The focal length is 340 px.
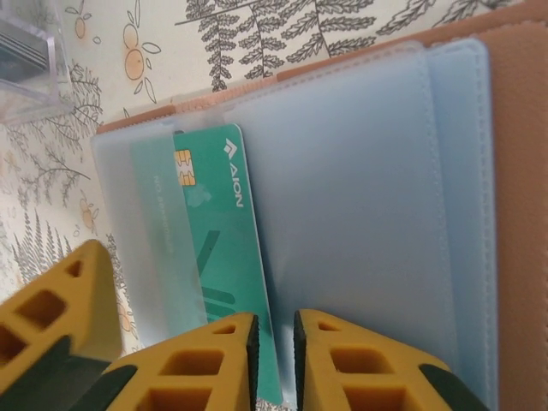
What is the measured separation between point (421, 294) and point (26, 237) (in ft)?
0.945

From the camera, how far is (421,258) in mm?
71

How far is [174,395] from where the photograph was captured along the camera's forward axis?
0.192ft

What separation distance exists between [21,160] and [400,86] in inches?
10.03

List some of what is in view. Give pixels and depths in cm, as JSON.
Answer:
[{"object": "teal card", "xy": [223, 257], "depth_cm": 10.3}, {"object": "tan-brown card holder", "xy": [515, 128], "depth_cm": 5.8}]

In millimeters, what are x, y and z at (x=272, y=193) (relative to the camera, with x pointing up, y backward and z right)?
(3, -90, -1)

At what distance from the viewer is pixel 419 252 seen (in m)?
0.070

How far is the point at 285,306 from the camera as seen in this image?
0.097 m

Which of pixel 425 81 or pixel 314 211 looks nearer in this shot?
pixel 425 81

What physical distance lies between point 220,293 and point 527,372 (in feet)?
0.260

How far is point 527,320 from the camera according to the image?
64 mm

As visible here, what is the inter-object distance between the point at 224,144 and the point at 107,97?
0.278 feet

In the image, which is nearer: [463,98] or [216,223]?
[463,98]

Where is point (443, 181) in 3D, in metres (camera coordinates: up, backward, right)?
(0.005, -0.065, 0.033)

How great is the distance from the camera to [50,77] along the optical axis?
16.2cm

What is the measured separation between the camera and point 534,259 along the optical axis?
0.200 ft

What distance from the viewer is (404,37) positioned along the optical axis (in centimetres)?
7.1

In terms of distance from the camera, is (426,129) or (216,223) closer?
(426,129)
